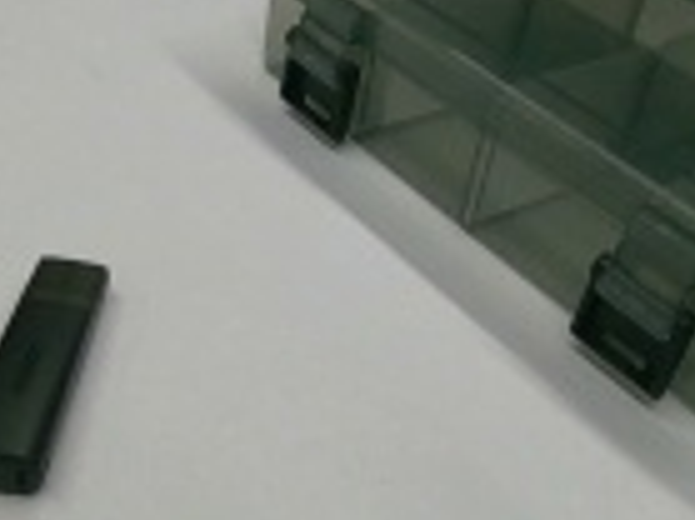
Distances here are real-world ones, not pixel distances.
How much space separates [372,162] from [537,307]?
7.0 cm

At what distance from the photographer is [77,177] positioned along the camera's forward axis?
286 millimetres

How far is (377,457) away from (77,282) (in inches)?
2.99

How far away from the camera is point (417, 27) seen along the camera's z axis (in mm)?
285

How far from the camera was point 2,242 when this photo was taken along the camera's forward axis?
260 millimetres

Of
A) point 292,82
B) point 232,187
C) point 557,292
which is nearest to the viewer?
point 557,292

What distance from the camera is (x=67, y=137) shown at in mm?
298

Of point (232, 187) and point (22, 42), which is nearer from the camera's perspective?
point (232, 187)

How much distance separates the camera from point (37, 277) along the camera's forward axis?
9.42 inches

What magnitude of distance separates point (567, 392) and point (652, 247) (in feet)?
0.13

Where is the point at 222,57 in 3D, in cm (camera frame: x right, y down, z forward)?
(-4.0, -6.5, 34.8)

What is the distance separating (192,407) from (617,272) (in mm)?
97

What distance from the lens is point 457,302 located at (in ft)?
0.88

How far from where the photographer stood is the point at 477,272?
28.1 cm

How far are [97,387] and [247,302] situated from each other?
0.04 meters

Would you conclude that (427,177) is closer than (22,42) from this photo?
Yes

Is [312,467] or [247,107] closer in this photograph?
[312,467]

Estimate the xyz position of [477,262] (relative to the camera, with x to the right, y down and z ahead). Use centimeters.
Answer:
(3.4, 0.1, 28.3)

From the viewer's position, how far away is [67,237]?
0.27 m

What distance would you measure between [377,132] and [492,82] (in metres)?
0.05

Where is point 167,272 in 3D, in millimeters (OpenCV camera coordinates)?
(-43, 3, 261)

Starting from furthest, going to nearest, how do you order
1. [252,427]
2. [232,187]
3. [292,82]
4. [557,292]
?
1. [292,82]
2. [232,187]
3. [557,292]
4. [252,427]

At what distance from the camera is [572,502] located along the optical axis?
22.4 centimetres
